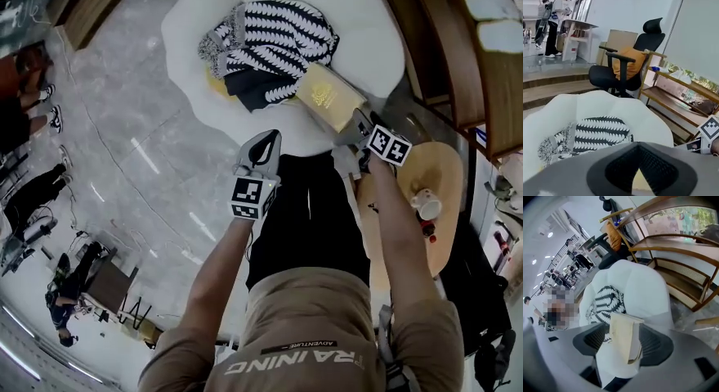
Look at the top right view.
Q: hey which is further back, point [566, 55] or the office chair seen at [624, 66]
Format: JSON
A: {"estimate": "point [566, 55]"}
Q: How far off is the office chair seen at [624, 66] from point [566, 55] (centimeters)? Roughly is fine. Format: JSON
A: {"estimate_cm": 155}
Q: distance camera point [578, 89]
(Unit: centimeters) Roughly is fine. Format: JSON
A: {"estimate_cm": 125}
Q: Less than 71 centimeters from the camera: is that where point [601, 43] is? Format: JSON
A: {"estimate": false}
